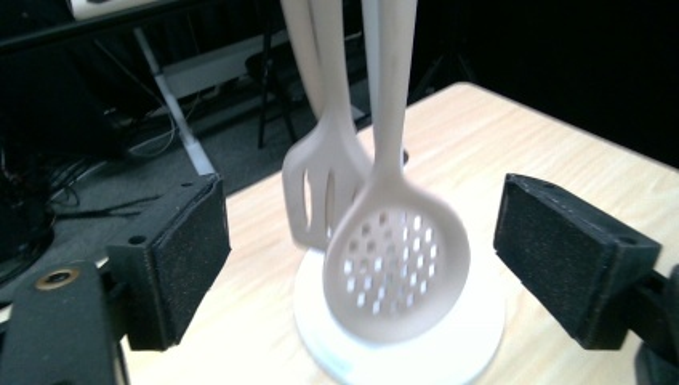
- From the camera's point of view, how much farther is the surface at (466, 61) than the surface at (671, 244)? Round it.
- Approximately 109 cm
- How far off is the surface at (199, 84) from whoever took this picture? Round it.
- Approximately 157 cm
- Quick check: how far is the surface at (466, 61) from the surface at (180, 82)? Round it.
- Approximately 124 cm
